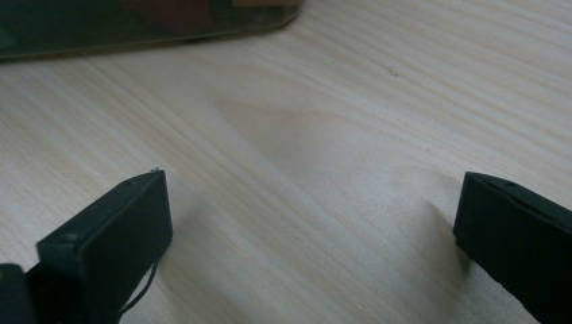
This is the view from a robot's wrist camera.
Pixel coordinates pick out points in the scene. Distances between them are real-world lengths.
### How far is it from point <370, 245> over to point <252, 65>?
9 centimetres

### How far into the scene is point <487, 39>, counting from the camera?
14 centimetres

### How far into the scene is point <387, 110>, counting from the camera?
12 centimetres

